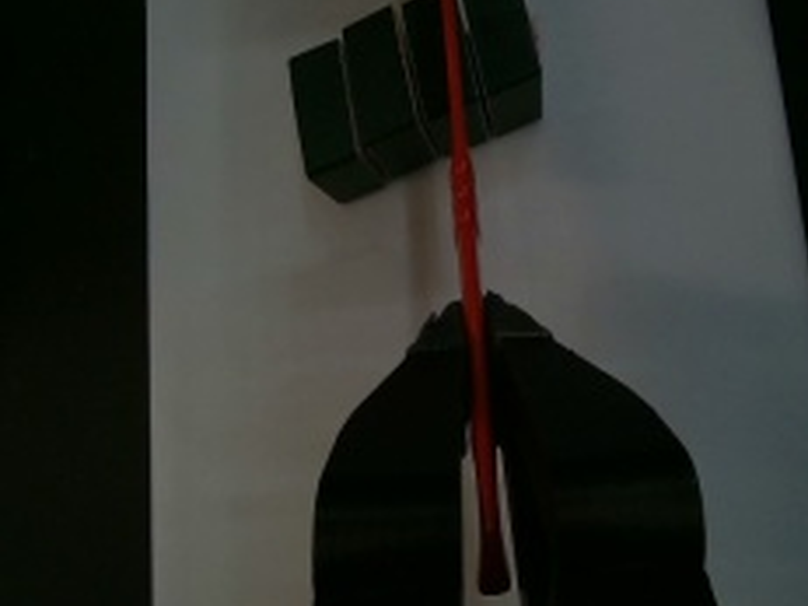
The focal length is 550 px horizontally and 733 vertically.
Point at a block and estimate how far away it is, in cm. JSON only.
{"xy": [505, 50], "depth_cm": 18.3}
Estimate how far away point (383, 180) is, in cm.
21.6
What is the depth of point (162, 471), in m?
0.223
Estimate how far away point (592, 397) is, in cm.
8.8
